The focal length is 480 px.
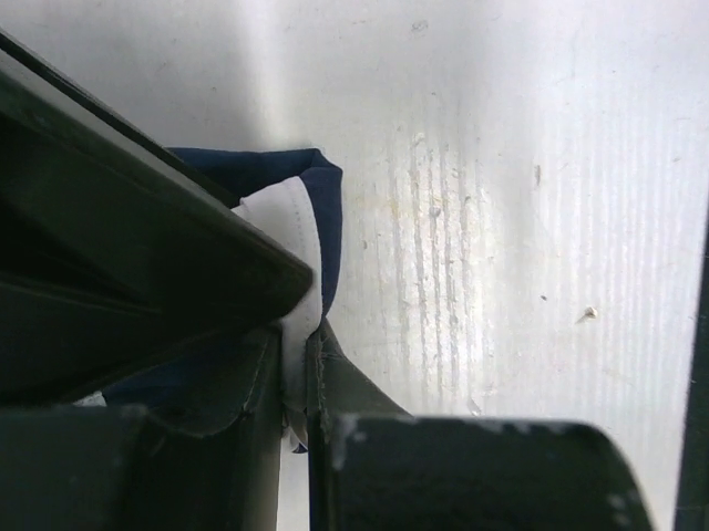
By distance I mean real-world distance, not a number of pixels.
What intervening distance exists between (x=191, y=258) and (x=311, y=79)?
78 millimetres

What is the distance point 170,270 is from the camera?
0.279 feet

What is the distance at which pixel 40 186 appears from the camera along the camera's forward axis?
0.209 ft

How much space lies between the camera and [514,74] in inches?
5.81

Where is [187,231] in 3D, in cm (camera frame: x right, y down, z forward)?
(-3.0, -0.6, 8.3)

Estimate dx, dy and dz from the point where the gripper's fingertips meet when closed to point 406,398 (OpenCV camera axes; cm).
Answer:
(3.5, 2.6, 1.6)

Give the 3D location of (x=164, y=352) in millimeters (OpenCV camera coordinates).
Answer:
(-38, 18, 93)

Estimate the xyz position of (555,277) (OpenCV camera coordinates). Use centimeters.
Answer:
(6.5, 0.4, 16.1)

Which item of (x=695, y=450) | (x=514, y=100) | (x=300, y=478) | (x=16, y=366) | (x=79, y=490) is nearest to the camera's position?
(x=79, y=490)

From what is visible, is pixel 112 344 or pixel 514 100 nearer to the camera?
pixel 112 344

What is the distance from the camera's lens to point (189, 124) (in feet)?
0.457

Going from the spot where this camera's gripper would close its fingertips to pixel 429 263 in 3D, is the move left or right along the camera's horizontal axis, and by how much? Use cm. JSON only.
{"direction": "right", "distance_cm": 4.1}

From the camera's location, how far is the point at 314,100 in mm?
142

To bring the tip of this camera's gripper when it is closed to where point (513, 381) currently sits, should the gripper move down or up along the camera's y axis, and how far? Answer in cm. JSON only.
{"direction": "down", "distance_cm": 2.1}

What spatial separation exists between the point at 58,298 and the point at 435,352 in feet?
0.387

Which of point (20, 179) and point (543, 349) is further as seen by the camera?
point (543, 349)

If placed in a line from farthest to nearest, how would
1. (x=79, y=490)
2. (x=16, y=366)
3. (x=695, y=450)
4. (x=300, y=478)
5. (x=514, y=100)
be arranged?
1. (x=695, y=450)
2. (x=514, y=100)
3. (x=16, y=366)
4. (x=300, y=478)
5. (x=79, y=490)

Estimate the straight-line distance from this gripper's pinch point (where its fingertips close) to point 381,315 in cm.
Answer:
2.8

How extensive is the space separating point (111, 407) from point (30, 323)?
0.053m

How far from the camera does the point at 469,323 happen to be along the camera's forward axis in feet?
0.528

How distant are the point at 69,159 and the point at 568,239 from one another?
0.144 metres

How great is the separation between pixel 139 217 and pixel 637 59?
0.496ft

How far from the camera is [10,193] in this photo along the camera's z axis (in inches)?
2.42

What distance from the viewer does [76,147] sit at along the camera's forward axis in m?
0.064

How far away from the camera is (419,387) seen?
0.164 m

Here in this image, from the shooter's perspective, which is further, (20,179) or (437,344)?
(437,344)

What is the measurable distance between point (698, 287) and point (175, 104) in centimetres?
17.9
